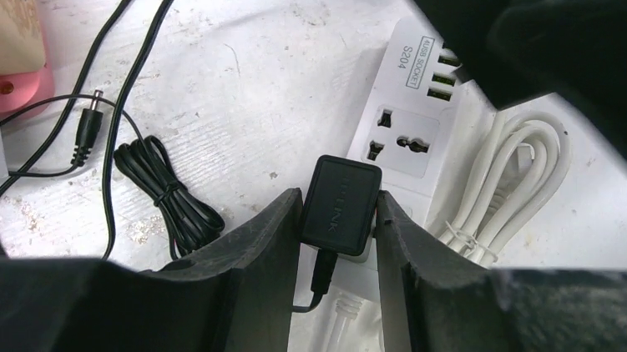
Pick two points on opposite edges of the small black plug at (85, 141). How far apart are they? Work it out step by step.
Actual span ≈ 3.4 cm
Edges: (80, 166), (95, 99)
Apparent span = sqrt((95 - 80)^2 + (166 - 99)^2) = 69 px
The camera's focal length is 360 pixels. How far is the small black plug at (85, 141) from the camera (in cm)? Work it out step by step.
Depth = focal length * actual span / apparent span = 360 * 3.4 / 69 = 17.7 cm
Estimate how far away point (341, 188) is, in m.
0.138
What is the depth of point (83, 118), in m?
0.165
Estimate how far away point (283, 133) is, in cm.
20.8
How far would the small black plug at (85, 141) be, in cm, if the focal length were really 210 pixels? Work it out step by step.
Depth = focal length * actual span / apparent span = 210 * 3.4 / 69 = 10.3 cm
